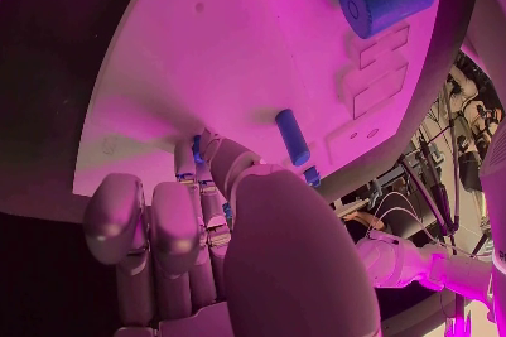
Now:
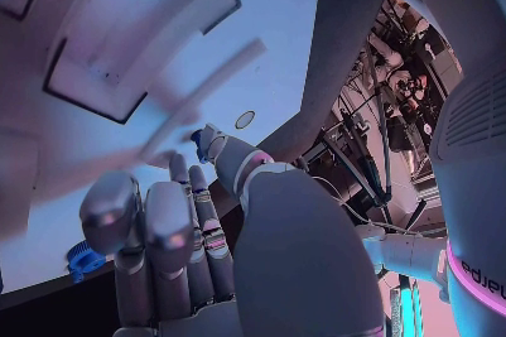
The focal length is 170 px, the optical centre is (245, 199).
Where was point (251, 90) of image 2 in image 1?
[381, 118]
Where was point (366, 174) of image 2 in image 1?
[437, 202]
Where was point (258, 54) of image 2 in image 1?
[390, 101]
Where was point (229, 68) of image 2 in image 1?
[378, 106]
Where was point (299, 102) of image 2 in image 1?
[397, 126]
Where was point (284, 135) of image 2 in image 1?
[380, 151]
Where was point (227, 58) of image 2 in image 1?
[380, 102]
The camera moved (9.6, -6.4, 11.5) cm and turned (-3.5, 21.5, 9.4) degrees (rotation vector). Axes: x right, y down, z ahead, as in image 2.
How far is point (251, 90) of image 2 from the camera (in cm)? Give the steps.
In image 1: (381, 118)
Lens distortion: too large to triangulate
Depth ~ 13.1 cm
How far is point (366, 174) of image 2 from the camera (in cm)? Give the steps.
In image 1: (437, 202)
Lens distortion: too large to triangulate
Depth ~ 63.0 cm
